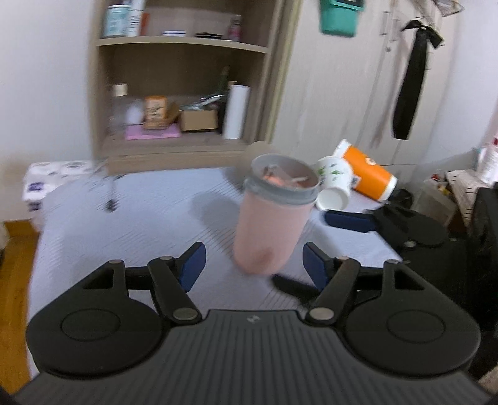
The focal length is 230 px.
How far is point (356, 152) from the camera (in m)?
0.42
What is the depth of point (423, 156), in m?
1.19
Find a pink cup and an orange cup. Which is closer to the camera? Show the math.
Pink cup: at (275, 210), depth ≈ 17.6 cm
Orange cup: at (372, 180), depth ≈ 39.9 cm
Comparison: 17.6 < 39.9
Closer to the camera: pink cup
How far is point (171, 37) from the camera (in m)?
0.46
